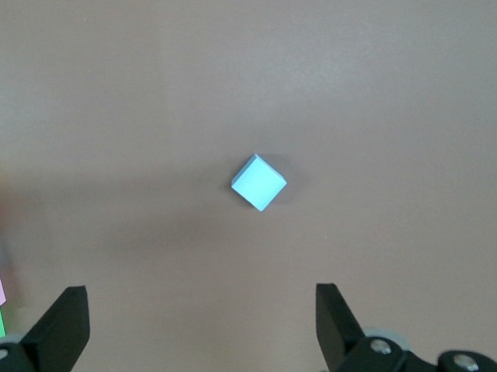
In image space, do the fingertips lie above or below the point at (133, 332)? The fingertips appear above the point at (133, 332) in the frame.
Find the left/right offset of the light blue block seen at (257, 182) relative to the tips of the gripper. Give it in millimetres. Just about 60 mm right.
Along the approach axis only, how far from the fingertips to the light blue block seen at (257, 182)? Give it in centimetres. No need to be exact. It's 42 cm.
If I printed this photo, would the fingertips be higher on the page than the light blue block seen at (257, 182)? No.
